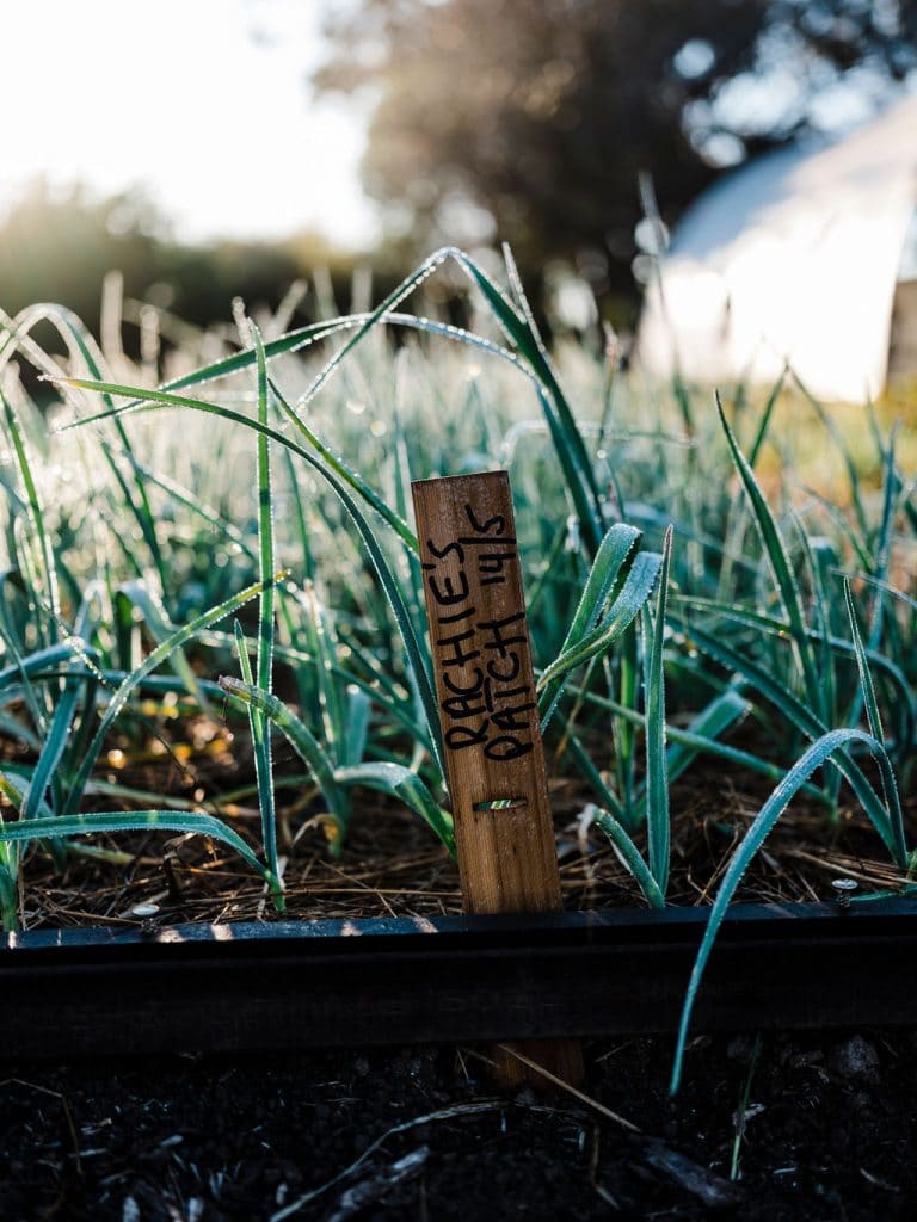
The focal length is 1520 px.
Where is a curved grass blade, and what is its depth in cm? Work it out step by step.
Pixel: (356, 517)
Opposite edges: (69, 377), (441, 773)
Span in the image = √((441 - 69)² + (773 - 377)²) = 543 px
Physical span ≈ 22.5 cm
Distance = focal length × physical span / span in the image = 1520 × 22.5 / 543 = 63.0 cm
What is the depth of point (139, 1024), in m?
0.633
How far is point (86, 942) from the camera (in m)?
0.635
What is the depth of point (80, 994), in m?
0.632
